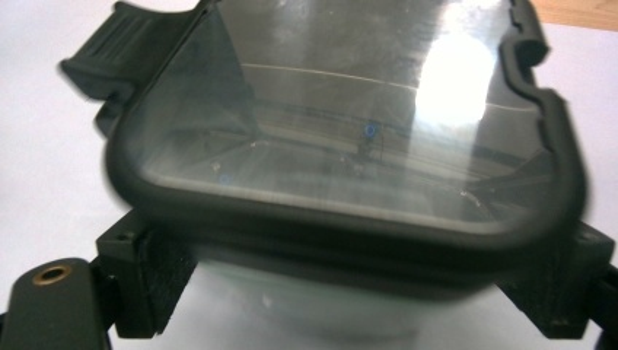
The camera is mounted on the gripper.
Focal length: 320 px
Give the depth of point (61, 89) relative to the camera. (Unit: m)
~0.192 meters

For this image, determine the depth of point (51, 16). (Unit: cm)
~23.9 centimeters

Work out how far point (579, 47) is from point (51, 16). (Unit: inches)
~13.9 inches

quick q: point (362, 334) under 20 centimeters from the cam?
Yes

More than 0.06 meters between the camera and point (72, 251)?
Yes

